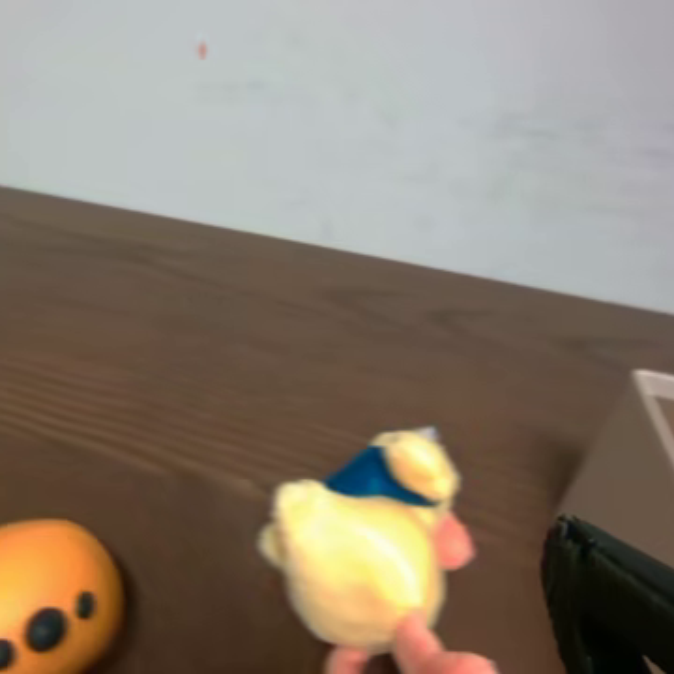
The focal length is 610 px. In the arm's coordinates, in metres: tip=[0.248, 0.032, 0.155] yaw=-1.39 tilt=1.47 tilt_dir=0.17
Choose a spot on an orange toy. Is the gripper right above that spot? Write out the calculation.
Orange toy: at (45, 615)
Where the gripper would land: below the picture
Error right in the picture ≈ -0.052 m
Error up in the picture ≈ 0.054 m
Picture right, in the arm's axes = (cos(yaw), sin(yaw)) = (cos(-1.39), sin(-1.39)) = (0.180, -0.984)
Picture up, in the arm's axes = (-sin(yaw), cos(yaw)) = (0.984, 0.180)
Move = error right × picture right + error up × picture up = -0.052 × (0.180, -0.984) + 0.054 × (0.984, 0.180) = (0.044, 0.061) m
New position = tip + move = (0.248, 0.032) + (0.044, 0.061) = (0.292, 0.093) m
Distance to move = √(0.044² + 0.061²) = 0.075 m
Lined up (within 0.02 m)? 0.075 ≥ 0.02, so no
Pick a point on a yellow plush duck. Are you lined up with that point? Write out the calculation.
Yellow plush duck: at (349, 532)
Where the gripper would land: below the picture
Error right in the picture ≈ 0.052 m
Error up in the picture ≈ 0.098 m
Picture right, in the arm's axes = (cos(yaw), sin(yaw)) = (cos(-1.39), sin(-1.39)) = (0.180, -0.984)
Picture up, in the arm's axes = (-sin(yaw), cos(yaw)) = (0.984, 0.180)
Move = error right × picture right + error up × picture up = 0.052 × (0.180, -0.984) + 0.098 × (0.984, 0.180) = (0.106, -0.034) m
New position = tip + move = (0.248, 0.032) + (0.106, -0.034) = (0.354, -0.002) m
Distance to move = √(0.106² + (-0.034)²) = 0.111 m
Lined up (within 0.02 m)? 0.111 ≥ 0.02, so no
